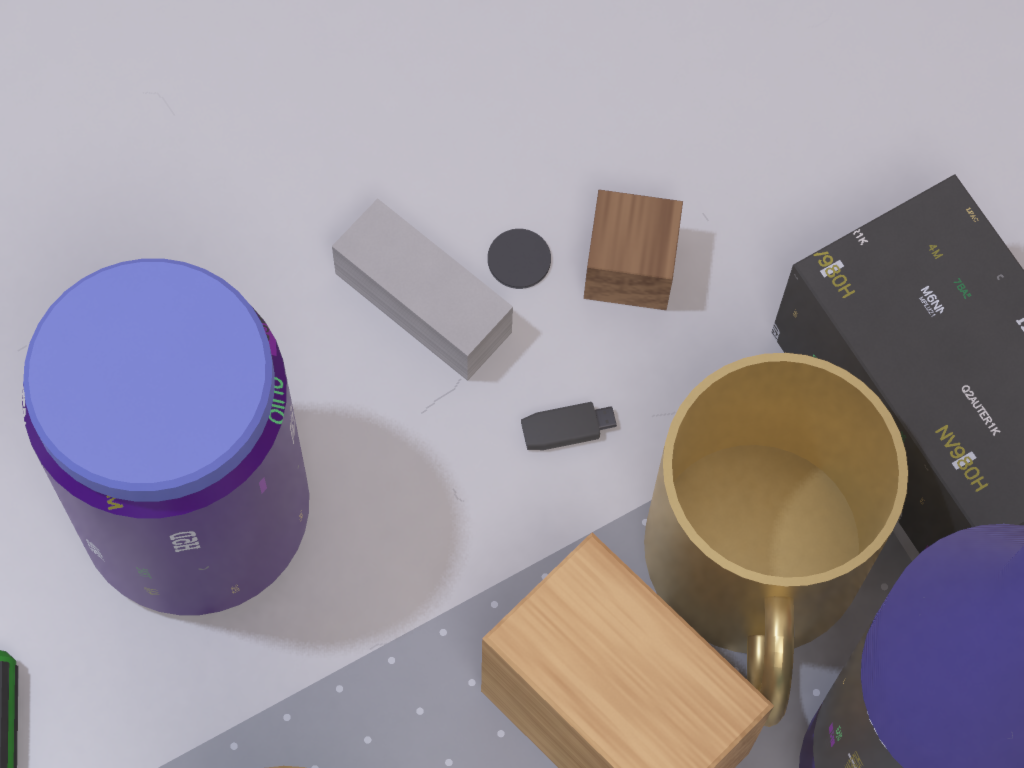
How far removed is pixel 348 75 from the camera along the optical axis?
985 mm

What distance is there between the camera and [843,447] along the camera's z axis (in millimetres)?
893

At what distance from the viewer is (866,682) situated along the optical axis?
743 mm

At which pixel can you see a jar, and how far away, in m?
(168,434), 0.778 m

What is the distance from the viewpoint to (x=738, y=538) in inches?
36.16

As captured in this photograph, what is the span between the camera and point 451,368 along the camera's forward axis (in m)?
0.94

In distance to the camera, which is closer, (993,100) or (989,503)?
(989,503)

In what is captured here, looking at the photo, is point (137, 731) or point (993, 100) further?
point (993, 100)

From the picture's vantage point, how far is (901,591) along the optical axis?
71.9 cm

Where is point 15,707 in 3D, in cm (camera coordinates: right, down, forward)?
(-17.6, 11.5, 88.7)

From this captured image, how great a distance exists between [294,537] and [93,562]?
0.07 metres

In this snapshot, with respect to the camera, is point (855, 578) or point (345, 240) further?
point (345, 240)

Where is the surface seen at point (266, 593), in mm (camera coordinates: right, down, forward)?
(-90, 77, 913)

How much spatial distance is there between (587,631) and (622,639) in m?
0.01

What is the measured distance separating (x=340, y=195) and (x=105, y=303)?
19.2 centimetres

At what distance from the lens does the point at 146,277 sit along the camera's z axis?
2.609 ft

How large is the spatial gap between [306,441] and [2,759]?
16.1cm

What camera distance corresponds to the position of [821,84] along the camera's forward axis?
38.87 inches

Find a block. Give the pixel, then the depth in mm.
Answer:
(616, 674), 821 mm
